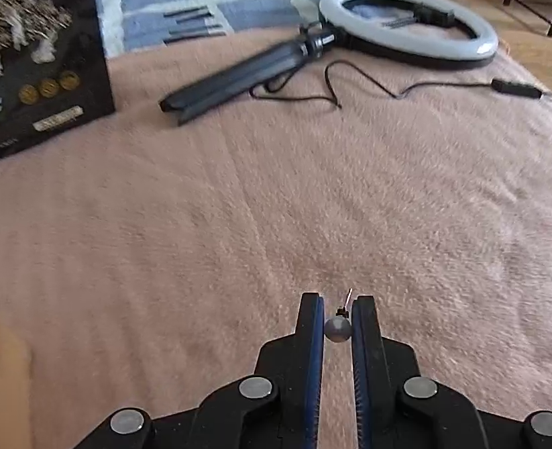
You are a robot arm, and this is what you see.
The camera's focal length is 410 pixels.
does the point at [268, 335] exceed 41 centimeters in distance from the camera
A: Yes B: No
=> B
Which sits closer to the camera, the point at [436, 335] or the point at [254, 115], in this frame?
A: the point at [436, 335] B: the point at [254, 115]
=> A
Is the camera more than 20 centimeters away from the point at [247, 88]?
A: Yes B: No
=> A
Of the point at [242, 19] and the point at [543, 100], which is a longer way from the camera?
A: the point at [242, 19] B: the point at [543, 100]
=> A
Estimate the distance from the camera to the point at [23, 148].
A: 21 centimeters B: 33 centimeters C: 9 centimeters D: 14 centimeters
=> B
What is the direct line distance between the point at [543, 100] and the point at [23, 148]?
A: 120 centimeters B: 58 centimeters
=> B
